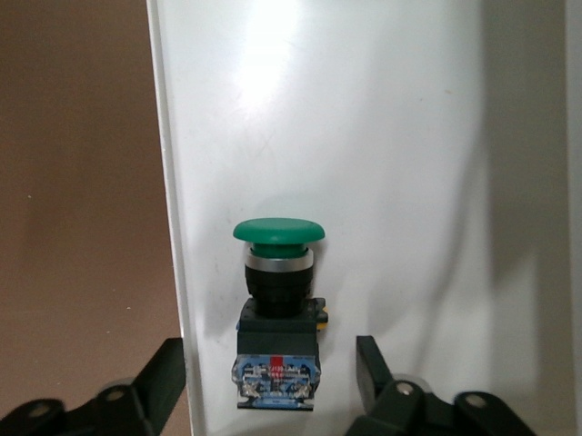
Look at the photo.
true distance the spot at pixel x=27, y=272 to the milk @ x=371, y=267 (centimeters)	can't see any milk
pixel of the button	x=277, y=301
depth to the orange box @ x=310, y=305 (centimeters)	not visible
